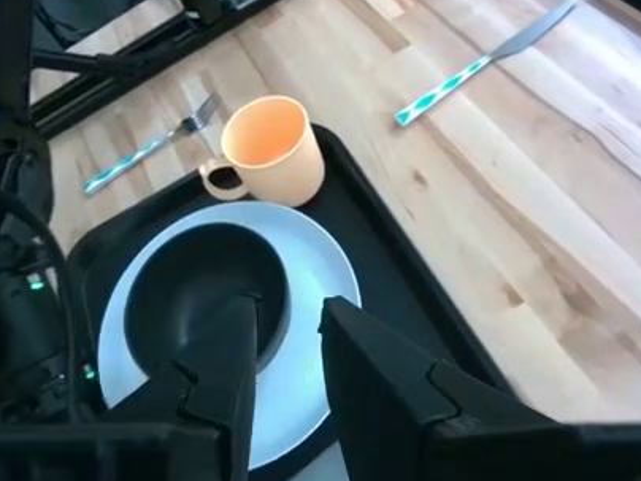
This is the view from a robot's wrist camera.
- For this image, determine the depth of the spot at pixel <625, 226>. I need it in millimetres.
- 460 mm.
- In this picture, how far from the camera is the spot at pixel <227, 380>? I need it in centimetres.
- 6.8 cm.
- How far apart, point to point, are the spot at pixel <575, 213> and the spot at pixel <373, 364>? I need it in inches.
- 17.7 in.
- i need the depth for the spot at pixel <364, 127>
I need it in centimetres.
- 57.4 cm.
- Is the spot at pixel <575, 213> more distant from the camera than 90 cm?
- No.
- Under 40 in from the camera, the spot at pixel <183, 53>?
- Yes.
